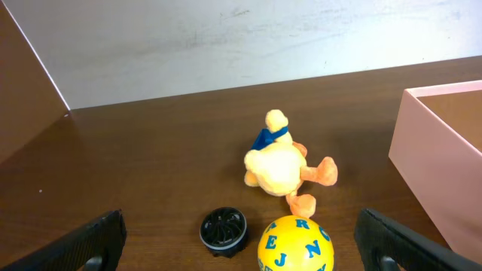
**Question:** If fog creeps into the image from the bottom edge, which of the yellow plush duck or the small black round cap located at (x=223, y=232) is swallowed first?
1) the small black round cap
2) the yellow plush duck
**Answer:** 1) the small black round cap

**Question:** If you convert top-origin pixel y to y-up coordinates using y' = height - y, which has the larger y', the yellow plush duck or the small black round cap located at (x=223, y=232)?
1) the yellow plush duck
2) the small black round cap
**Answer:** 1) the yellow plush duck

